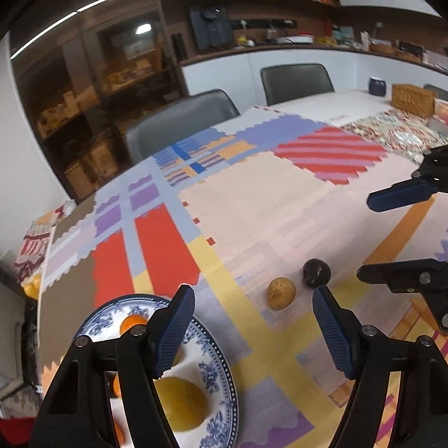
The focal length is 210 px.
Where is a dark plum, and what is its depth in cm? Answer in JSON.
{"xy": [317, 273], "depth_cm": 18.1}
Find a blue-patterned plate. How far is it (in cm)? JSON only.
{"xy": [214, 348], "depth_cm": 15.7}
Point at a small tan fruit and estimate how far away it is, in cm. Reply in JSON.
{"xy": [280, 292], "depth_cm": 17.3}
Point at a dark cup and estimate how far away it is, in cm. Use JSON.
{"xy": [377, 85], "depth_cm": 64.0}
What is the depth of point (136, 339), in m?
0.068
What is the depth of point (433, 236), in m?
0.199
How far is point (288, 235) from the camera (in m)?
0.243
